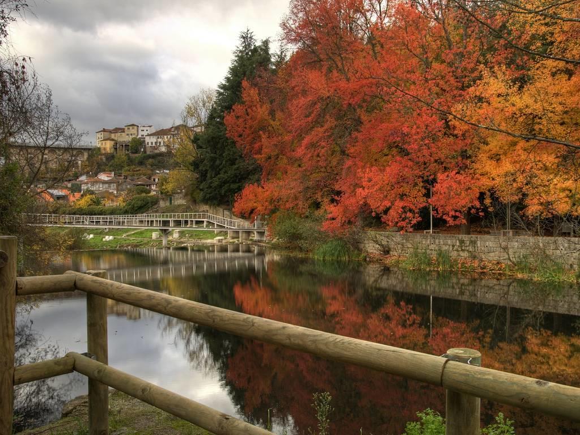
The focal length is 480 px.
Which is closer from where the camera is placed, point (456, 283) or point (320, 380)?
point (320, 380)

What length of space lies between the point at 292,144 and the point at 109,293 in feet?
79.7

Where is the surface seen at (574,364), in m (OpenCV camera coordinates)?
(4.39, 2.28, 7.46)

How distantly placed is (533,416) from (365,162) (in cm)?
1409

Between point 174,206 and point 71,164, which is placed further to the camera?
point 174,206

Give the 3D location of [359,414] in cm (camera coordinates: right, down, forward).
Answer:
(86, 245, 601)

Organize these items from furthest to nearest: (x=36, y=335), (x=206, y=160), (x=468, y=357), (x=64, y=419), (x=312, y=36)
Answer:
(x=206, y=160) → (x=312, y=36) → (x=36, y=335) → (x=64, y=419) → (x=468, y=357)

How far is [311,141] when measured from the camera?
20374 mm

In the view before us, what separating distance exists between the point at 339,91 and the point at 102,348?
17.2 meters

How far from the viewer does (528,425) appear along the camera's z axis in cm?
541

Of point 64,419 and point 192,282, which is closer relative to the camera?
point 64,419

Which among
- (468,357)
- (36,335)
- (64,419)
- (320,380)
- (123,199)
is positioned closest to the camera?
(468,357)

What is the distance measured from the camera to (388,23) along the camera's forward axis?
20216 mm

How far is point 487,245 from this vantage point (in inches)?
650

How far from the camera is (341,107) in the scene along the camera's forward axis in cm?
2017

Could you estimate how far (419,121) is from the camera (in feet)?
53.2

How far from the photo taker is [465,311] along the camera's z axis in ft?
37.0

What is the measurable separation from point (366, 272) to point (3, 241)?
15.7m

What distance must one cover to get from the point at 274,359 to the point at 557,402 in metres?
7.16

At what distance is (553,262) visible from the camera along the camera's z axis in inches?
570

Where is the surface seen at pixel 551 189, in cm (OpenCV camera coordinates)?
(750, -80, 1382)

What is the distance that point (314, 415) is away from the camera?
6.02m

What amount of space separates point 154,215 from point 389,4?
28.8 metres
